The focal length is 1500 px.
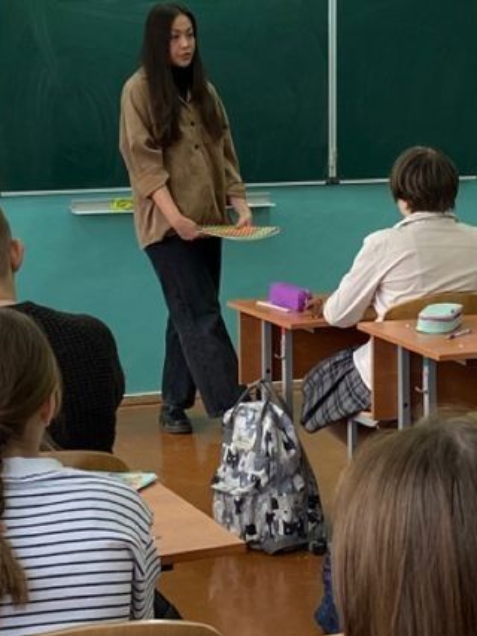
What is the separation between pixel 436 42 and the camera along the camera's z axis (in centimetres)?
712

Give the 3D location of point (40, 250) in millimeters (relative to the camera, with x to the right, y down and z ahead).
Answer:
(-867, -298, 6677)

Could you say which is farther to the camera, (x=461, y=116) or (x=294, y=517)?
(x=461, y=116)

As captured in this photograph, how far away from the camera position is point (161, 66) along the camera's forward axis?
5.89 meters

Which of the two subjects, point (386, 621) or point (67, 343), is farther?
point (67, 343)

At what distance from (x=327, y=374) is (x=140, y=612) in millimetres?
2571

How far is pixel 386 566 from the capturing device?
1.35 m

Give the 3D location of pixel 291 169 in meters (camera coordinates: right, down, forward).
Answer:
(0.25, -0.70, 7.01)

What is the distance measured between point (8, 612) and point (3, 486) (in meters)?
0.19

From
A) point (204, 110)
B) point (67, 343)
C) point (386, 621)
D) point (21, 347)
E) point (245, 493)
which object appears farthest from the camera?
point (204, 110)

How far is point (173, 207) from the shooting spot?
5.95 metres

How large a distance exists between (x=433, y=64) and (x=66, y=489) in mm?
5193

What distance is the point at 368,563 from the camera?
1.36 meters

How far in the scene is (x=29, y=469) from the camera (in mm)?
2289

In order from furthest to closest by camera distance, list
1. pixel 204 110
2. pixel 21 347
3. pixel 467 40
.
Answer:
1. pixel 467 40
2. pixel 204 110
3. pixel 21 347

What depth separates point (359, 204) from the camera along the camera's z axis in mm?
7194

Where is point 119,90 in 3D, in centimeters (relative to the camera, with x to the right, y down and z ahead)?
(-53, -101, 665)

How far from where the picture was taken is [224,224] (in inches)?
244

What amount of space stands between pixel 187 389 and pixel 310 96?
1.56 m

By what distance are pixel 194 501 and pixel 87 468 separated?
238cm

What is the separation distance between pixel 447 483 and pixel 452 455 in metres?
0.03

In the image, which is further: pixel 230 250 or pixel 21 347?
pixel 230 250

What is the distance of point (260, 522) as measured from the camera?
15.5 feet
